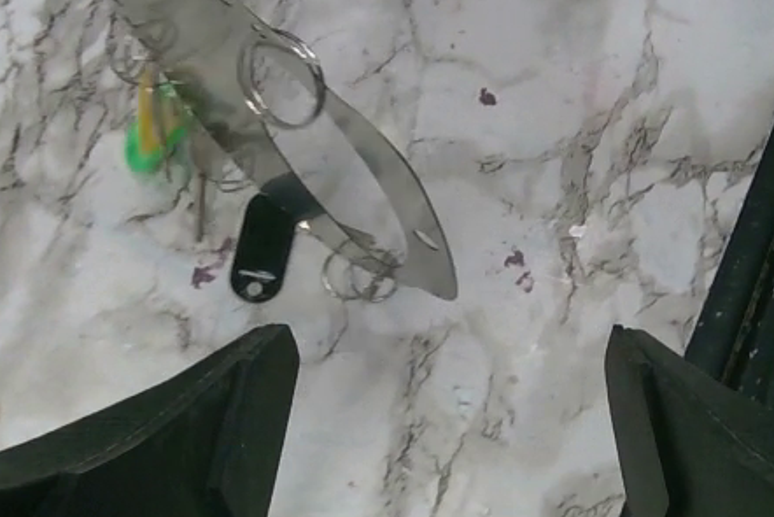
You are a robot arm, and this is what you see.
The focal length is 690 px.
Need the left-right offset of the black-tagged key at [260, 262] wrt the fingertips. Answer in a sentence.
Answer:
The TCP must translate sideways to align with the black-tagged key at [260, 262], by 8.7 centimetres to the left.
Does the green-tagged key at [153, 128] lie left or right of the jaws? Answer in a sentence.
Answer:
In the photo, the green-tagged key at [153, 128] is found to the left of the gripper.
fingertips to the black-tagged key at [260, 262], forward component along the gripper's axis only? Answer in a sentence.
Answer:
Projected onto the approach axis, the distance from the fingertips to the black-tagged key at [260, 262] comes to 10.4 centimetres.
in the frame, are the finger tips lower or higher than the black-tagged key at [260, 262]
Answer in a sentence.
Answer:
The finger tips are lower in the frame.
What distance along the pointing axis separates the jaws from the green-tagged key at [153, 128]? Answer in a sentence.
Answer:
Depth-wise, along the approach, the green-tagged key at [153, 128] lies in front of the fingers by 14.8 centimetres.
